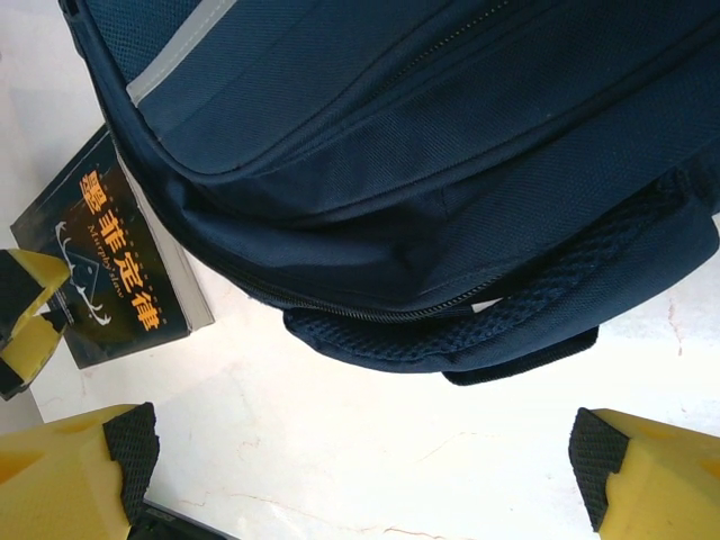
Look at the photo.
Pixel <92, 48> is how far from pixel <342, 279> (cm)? About 15.8 centimeters
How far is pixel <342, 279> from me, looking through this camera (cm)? About 15.6 centimeters
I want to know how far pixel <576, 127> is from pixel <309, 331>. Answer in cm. About 11.5 centimeters
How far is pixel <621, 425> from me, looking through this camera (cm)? About 8.0 centimeters
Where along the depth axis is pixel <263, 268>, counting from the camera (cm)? About 17.4 centimeters
